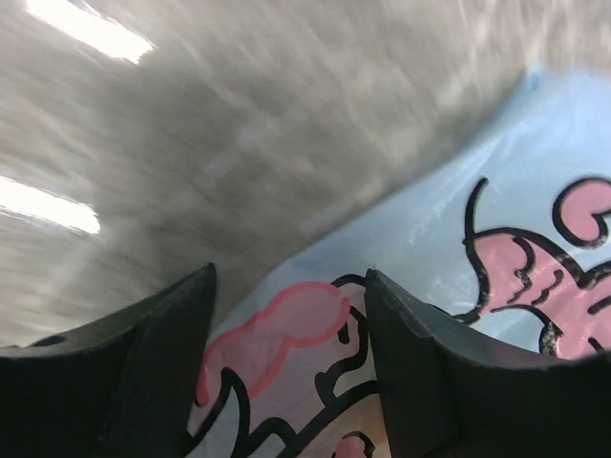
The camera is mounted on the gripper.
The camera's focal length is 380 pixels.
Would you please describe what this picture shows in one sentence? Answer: Two dark gripper fingers are positioned over a light blue cloth with pink and black cartoon-like designs, which lies on a shiny grey surface.
Distance from pixel column 235, row 268 to pixel column 254, row 17? Give it in cm. Format: JSON Answer: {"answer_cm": 9.4}
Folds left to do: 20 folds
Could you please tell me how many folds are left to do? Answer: There are 20 folds left to do.
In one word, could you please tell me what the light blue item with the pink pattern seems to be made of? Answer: Fabric
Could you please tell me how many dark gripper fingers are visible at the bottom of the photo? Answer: Two fingers
